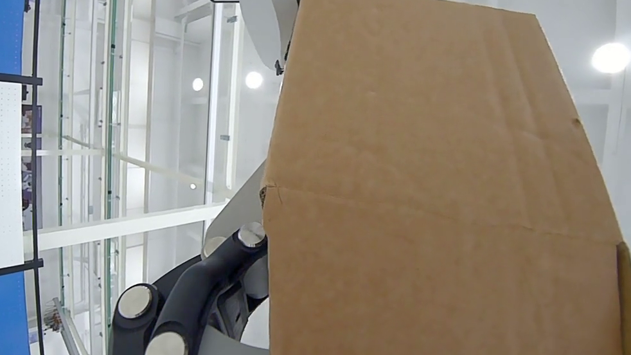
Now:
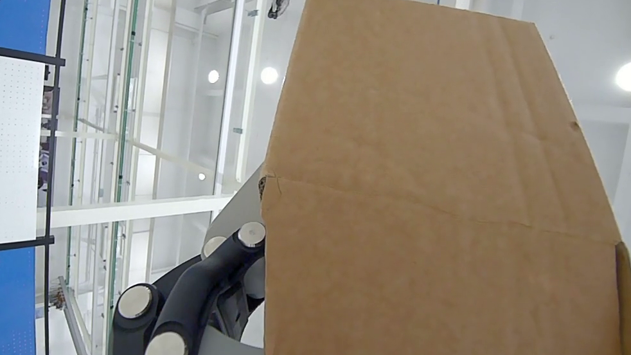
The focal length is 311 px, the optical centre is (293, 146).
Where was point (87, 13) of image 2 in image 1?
[65, 28]
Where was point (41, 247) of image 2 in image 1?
[30, 271]
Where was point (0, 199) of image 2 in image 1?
out of view
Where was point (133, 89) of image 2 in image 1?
[116, 102]
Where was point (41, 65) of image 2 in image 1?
[18, 85]
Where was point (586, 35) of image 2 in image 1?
[562, 21]
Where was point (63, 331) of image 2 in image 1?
[61, 354]
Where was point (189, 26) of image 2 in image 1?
[170, 35]
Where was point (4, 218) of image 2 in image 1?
out of view
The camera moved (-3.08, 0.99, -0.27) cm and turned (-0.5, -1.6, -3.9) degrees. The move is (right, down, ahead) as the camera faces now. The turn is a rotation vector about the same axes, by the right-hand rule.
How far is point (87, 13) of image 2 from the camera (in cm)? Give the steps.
Same point in image 1: (65, 28)
Lens distortion: small
Without the rotation = (65, 28) rotated by (0.5, 1.6, 3.9) degrees = (86, 12)
Parallax in x = 86 - 87 = -1 px, too small to triangulate
Estimated depth ≈ 443.5 cm
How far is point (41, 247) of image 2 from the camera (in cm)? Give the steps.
Same point in image 1: (30, 271)
Lens distortion: small
Without the rotation = (30, 271) rotated by (0.5, 1.6, 3.9) degrees = (38, 248)
Parallax in x = 38 - 41 = -3 px, too small to triangulate
Estimated depth ≈ 238.1 cm
